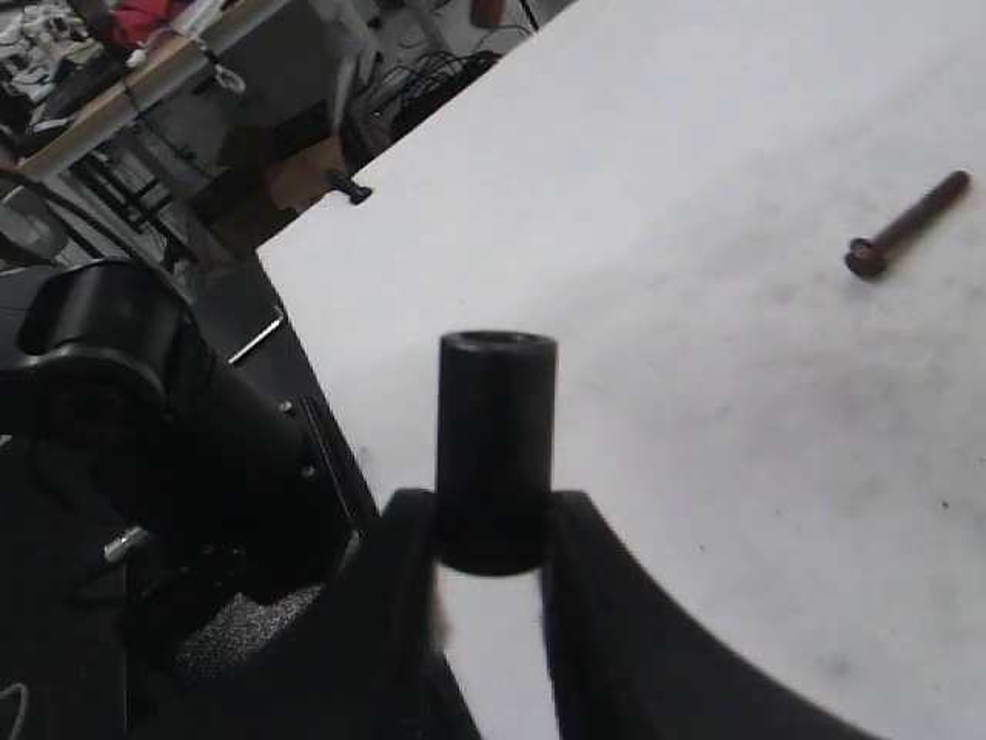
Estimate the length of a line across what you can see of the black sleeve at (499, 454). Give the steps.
Real size ≈ 1.7 cm
Opposite edges: (437, 452), (552, 456)
Size in pixels = √((552 − 437)² + (456 − 452)²) = 115 px
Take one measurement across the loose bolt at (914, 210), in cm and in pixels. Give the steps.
Real size ≈ 7.4 cm
Opposite edges: (851, 272), (955, 171)
Size in pixels = √((955 − 851)² + (272 − 171)²) = 145 px
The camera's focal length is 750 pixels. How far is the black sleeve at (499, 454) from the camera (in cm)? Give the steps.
Depth = focal length × real size / size in pixels = 750 × 1.7 / 115 = 11.1 cm
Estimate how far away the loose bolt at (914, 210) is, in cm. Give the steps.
Depth = focal length × real size / size in pixels = 750 × 7.4 / 145 = 38.3 cm
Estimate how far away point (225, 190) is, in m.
2.251
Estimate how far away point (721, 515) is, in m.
0.320
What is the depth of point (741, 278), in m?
0.404
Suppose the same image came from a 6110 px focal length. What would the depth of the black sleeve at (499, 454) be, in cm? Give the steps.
Depth = focal length × real size / size in pixels = 6110 × 1.7 / 115 = 90.3 cm
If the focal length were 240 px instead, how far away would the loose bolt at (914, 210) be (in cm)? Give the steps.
Depth = focal length × real size / size in pixels = 240 × 7.4 / 145 = 12.2 cm
